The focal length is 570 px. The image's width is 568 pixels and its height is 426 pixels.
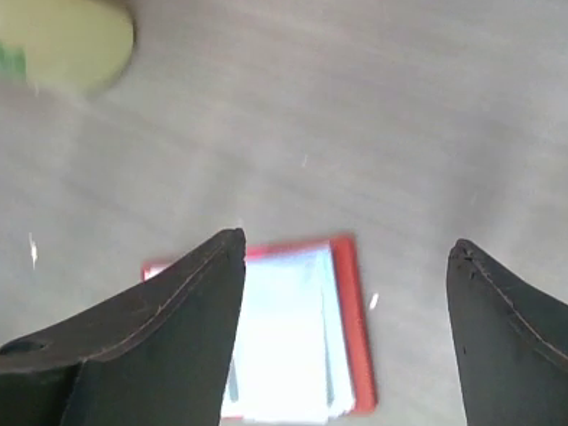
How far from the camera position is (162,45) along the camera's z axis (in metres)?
0.400

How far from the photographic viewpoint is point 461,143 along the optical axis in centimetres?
30.5

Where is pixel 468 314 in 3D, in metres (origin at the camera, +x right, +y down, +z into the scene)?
(0.040, 0.022, 0.118)

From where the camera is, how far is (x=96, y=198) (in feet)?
1.413

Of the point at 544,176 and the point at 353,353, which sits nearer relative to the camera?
the point at 544,176

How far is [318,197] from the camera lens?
13.67 inches

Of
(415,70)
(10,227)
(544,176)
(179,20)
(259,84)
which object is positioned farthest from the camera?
(10,227)

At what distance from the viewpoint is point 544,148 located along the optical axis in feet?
0.935

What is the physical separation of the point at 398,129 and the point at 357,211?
54 mm

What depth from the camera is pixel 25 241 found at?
0.465m

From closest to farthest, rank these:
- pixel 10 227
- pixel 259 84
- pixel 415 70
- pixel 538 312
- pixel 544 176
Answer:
pixel 538 312, pixel 544 176, pixel 415 70, pixel 259 84, pixel 10 227

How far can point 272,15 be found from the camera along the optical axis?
1.178ft

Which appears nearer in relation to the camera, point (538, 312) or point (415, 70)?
point (538, 312)

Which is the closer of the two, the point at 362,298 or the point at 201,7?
the point at 362,298

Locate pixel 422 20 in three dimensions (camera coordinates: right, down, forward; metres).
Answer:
(0.080, -0.111, 0.313)

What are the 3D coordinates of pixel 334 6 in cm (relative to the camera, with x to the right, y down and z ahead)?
(3.1, -12.7, 33.9)

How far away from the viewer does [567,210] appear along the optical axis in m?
0.281

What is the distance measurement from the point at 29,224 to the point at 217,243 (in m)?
0.369

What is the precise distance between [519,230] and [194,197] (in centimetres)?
21.1

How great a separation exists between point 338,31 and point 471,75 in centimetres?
8.7

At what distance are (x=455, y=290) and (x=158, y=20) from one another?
0.336 m

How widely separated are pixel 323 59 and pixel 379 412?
21.3cm

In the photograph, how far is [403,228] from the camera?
0.322m
